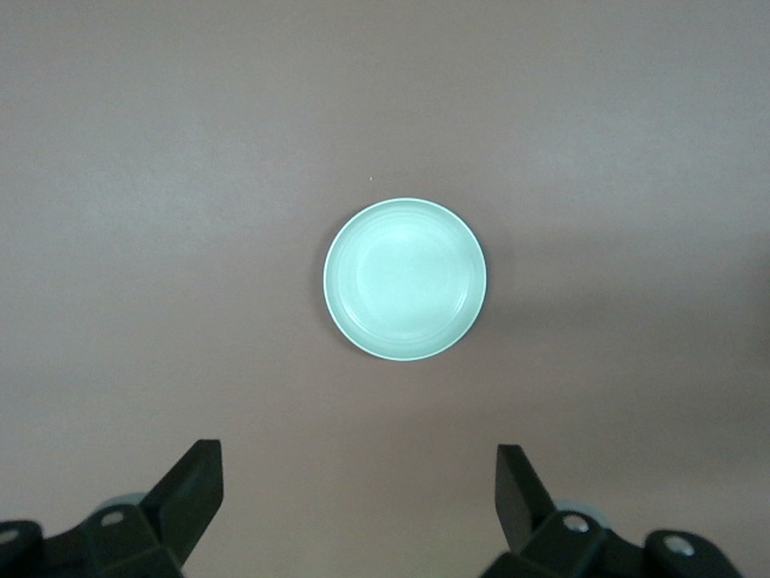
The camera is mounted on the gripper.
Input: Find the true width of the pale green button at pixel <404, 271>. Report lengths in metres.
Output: Probably around 0.179m.
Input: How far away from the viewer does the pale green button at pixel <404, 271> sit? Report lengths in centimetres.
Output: The camera is 53.4cm from the pale green button at pixel <404, 271>.
